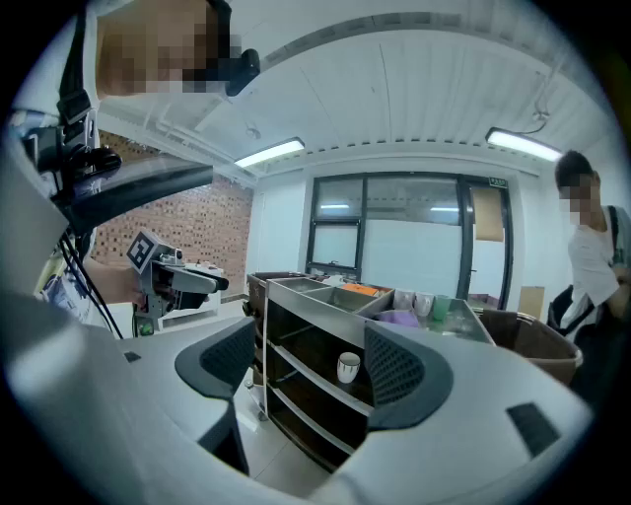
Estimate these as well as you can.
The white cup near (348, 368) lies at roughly 0.42 m from the camera.
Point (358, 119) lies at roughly 1.43 m from the camera.
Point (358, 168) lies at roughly 2.12 m from the camera.
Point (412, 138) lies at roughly 1.54 m from the camera.
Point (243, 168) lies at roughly 2.46 m from the camera.
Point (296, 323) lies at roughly 0.77 m from the camera.
